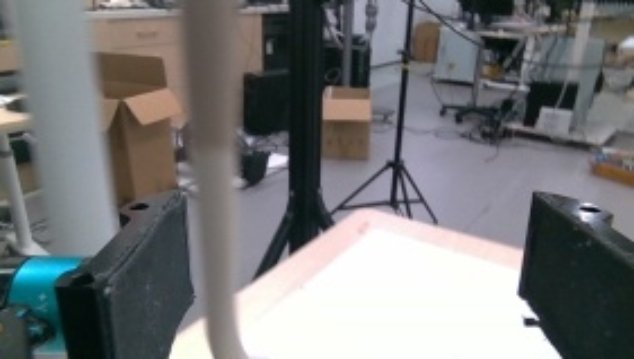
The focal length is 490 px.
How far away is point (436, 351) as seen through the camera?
1.643 ft

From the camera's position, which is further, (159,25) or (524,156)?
(524,156)

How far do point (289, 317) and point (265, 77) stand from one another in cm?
282.6

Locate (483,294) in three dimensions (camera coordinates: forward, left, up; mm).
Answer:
(599, -205, -142)

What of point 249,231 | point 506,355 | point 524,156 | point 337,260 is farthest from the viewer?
point 524,156

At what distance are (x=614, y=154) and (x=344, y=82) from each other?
183.0cm

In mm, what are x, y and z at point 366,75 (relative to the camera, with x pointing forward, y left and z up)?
(3827, -383, 802)

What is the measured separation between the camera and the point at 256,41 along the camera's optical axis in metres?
3.498

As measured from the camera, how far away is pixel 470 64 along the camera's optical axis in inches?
188.31

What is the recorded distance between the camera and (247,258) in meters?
1.866

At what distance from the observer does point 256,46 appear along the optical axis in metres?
3.501

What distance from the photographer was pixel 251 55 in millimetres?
3477

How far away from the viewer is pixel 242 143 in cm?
260.7

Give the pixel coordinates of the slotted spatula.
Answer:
(219, 267)

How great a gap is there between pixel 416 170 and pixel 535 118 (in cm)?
122.6

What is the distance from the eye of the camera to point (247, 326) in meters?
0.527

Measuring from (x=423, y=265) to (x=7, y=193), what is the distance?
1.585 metres

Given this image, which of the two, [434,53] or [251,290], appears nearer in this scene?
[251,290]
